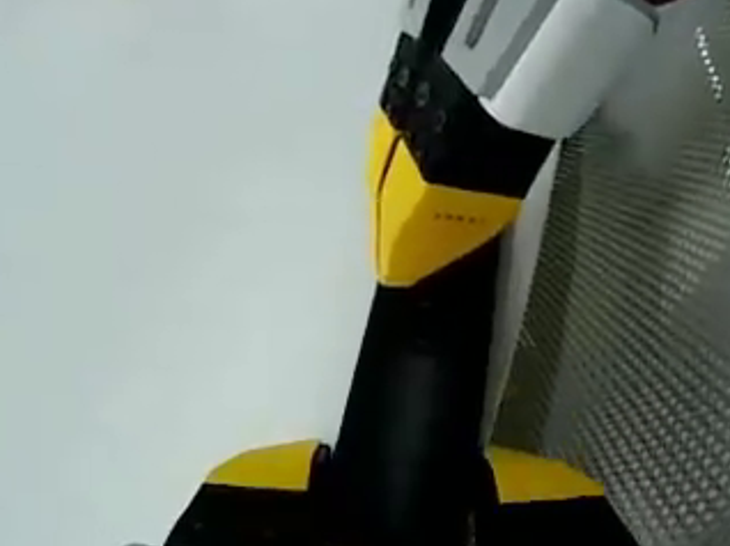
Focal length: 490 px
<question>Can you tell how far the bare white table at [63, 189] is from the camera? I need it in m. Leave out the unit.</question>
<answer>0.208</answer>
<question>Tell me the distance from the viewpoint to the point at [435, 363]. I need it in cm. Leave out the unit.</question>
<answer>13.6</answer>
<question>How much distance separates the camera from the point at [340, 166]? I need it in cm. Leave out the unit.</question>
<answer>19.9</answer>
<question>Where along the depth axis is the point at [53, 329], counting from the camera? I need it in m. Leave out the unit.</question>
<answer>0.163</answer>
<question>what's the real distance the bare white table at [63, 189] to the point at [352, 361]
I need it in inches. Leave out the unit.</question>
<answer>6.7</answer>
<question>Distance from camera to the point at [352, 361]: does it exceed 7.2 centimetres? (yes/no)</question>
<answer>Yes.</answer>
